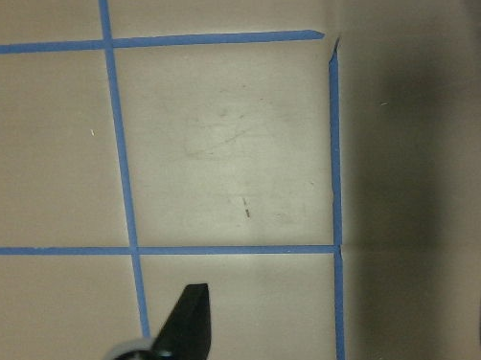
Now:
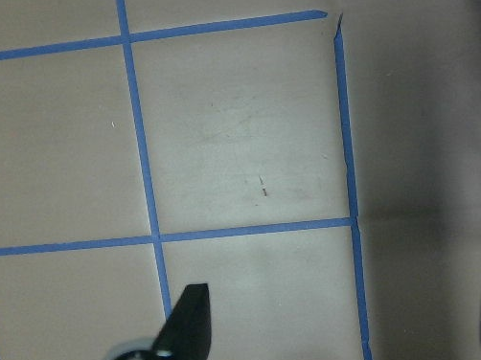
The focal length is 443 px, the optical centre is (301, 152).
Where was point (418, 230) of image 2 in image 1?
[400, 262]
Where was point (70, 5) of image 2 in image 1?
[50, 3]
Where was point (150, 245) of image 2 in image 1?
[128, 257]
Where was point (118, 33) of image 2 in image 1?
[100, 37]
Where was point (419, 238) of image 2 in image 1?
[400, 270]
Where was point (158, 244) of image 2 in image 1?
[136, 256]
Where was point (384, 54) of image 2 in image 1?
[381, 82]
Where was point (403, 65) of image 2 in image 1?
[400, 95]
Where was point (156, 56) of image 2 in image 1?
[141, 65]
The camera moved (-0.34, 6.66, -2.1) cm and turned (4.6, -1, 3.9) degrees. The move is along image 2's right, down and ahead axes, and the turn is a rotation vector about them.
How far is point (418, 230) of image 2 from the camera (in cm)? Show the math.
In image 1: (400, 262)
Lens distortion: small
With the camera's turn undone = (400, 262) rotated by (-4.6, 1, -3.9) degrees = (419, 294)
Shift in y = 294 - 230 = 64 px
Pixels from centre = 294 - 152 = 142 px
Depth = (focal length * move down - pixels from centre * move ahead) / shift = (443 * 6.66 - 142 * (-2.1)) / 64 = (2950.38 - (-298.2)) / 64 = 3248.58 / 64 = 50.8 cm
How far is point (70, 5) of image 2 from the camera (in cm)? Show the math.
In image 1: (50, 3)
Lens distortion: small
With the camera's turn undone = (50, 3) rotated by (-4.6, 1, -3.9) degrees = (57, 59)
Shift in y = 59 - 5 = 54 px
Pixels from centre = 59 - 152 = -93 px
Depth = (focal length * move down - pixels from centre * move ahead) / shift = (443 * 6.66 - (-93) * (-2.1)) / 54 = (2950.38 - 195.3) / 54 = 2755.08 / 54 = 51.0 cm
